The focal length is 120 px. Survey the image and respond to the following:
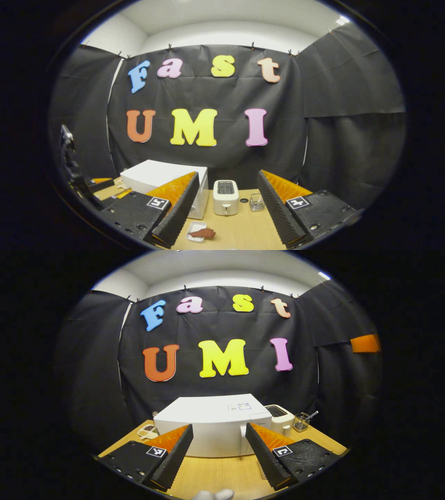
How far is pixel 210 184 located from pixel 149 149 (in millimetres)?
608

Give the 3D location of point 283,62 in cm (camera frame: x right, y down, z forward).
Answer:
(56.8, -66.6, 86.2)

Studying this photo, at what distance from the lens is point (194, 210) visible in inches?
14.55

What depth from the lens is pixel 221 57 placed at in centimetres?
89.2

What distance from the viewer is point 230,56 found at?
35.00 inches

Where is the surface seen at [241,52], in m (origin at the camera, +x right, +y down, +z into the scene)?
(0.171, -0.762, 0.887)

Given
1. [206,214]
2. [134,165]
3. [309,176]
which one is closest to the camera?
[206,214]

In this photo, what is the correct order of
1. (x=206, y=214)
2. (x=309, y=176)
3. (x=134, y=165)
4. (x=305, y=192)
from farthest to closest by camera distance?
(x=134, y=165) > (x=309, y=176) > (x=206, y=214) > (x=305, y=192)

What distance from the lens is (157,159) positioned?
85.1 centimetres

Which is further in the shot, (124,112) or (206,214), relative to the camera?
(124,112)

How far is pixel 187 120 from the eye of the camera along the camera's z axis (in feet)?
2.92

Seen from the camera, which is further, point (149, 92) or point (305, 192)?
point (149, 92)

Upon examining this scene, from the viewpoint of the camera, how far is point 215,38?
2.924ft

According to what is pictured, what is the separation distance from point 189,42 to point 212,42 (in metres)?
0.24

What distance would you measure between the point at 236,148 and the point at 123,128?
1.06 m

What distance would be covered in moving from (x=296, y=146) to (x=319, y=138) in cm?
22.3

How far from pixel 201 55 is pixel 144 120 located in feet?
2.69

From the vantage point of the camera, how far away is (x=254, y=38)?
0.88 m

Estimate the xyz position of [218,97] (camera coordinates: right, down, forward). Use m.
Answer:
(-0.029, -0.246, 0.903)

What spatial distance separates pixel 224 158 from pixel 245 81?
0.71 m

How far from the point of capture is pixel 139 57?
0.85m

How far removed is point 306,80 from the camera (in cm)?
75.8
